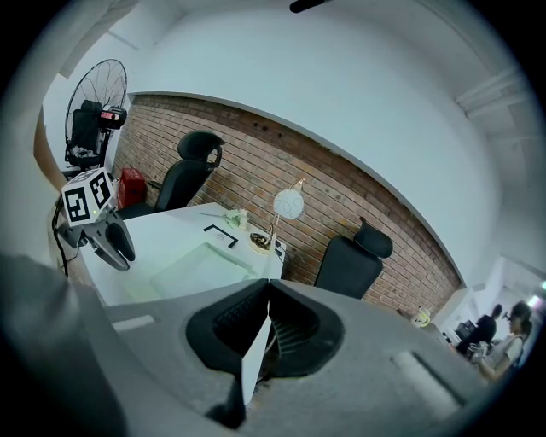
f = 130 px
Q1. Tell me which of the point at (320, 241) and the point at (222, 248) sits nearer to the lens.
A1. The point at (222, 248)

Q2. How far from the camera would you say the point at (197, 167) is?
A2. Around 0.511m

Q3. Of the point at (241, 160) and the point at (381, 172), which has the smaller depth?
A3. The point at (381, 172)

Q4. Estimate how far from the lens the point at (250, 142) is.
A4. Around 0.799m

